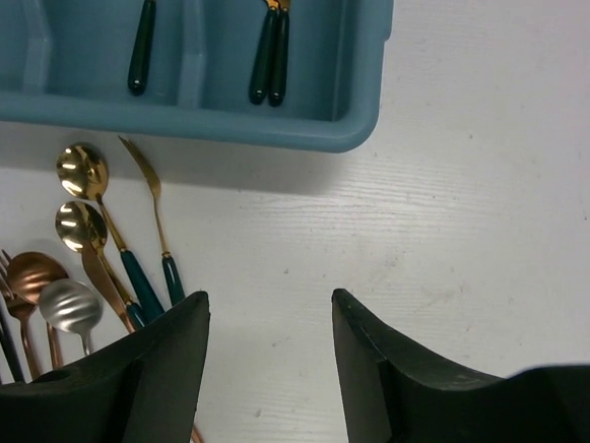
Prompt: If this photo were printed as a transparency, would the thin dark handle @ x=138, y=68 appear on the right or left when viewed face-down?
Response: Right.

Prompt: Could the gripper sweep through the whole right half of the photo and hit the thin dark handle?
Response: No.

